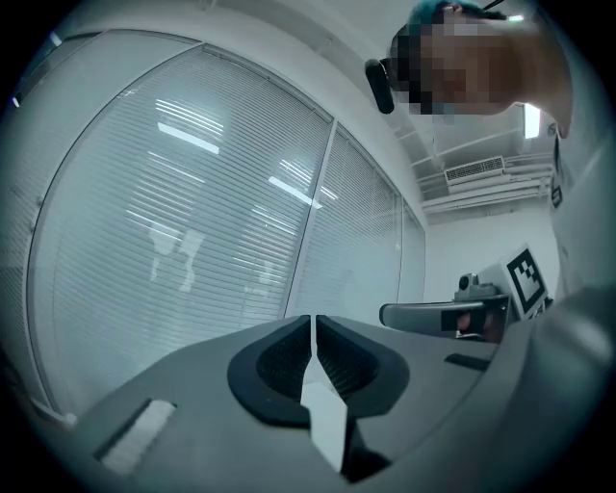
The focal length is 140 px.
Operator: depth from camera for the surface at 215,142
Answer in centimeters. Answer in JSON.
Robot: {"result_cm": 43.9}
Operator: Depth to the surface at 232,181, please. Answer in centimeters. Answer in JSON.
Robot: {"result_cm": 48.5}
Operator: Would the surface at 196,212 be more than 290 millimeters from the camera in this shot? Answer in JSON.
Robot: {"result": true}
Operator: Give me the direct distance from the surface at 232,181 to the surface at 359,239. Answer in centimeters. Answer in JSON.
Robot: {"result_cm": 76.6}
